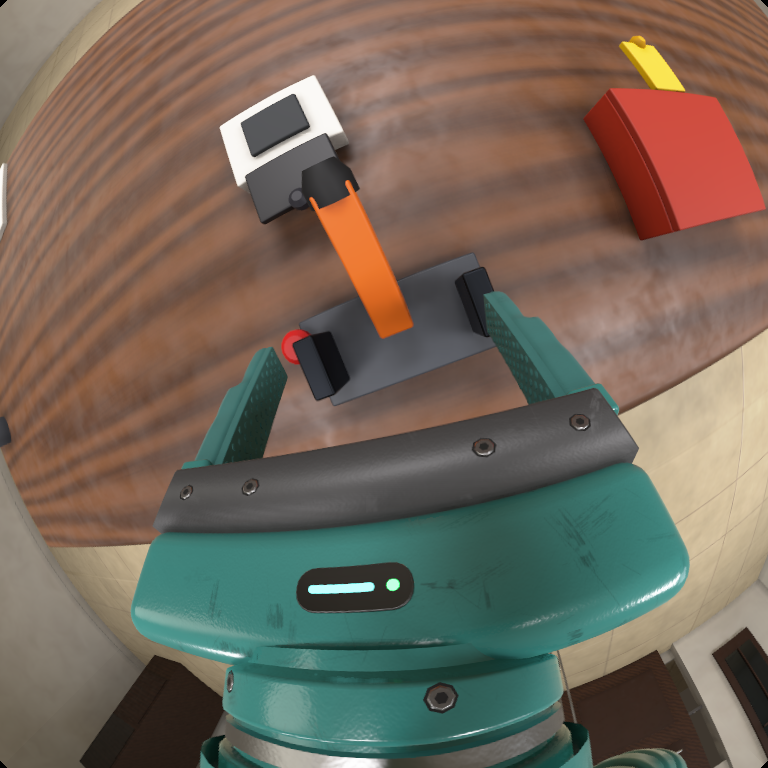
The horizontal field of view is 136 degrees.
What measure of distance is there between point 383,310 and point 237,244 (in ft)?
0.567

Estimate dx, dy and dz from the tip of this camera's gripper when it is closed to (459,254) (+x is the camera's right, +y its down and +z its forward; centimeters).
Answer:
(6.2, -8.1, 8.8)

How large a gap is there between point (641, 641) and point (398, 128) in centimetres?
307.6

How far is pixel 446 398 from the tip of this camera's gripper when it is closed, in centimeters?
13.2

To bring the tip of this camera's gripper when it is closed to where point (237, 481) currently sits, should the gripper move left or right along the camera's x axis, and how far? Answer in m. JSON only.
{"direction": "left", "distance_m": 0.032}

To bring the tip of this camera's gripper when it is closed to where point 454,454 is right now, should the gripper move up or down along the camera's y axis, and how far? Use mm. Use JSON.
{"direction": "down", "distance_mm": 36}

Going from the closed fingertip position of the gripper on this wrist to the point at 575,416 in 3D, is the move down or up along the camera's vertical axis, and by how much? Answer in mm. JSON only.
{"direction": "down", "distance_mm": 29}

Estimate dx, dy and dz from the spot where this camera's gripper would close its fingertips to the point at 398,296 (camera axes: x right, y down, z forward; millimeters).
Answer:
(11, -27, 28)

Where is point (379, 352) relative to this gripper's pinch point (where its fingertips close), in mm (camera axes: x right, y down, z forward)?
(-1, 0, 82)

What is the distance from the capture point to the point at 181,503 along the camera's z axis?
0.215ft

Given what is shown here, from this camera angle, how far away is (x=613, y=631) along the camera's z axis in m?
1.288

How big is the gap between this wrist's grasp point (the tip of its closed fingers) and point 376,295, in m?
0.038

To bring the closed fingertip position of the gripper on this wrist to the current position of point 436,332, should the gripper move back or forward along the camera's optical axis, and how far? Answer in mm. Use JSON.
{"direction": "forward", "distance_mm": 75}

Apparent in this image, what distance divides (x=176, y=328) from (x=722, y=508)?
2429mm

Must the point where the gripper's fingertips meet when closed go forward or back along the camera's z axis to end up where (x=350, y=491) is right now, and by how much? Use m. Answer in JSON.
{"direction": "back", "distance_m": 0.092}

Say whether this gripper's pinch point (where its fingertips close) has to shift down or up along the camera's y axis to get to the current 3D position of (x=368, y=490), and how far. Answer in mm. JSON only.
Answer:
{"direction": "down", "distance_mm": 42}

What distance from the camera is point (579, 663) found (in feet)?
4.544

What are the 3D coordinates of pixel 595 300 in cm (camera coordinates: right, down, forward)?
(18.2, -7.2, 23.2)

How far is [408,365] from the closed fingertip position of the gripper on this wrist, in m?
0.085

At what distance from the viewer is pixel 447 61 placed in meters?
0.194
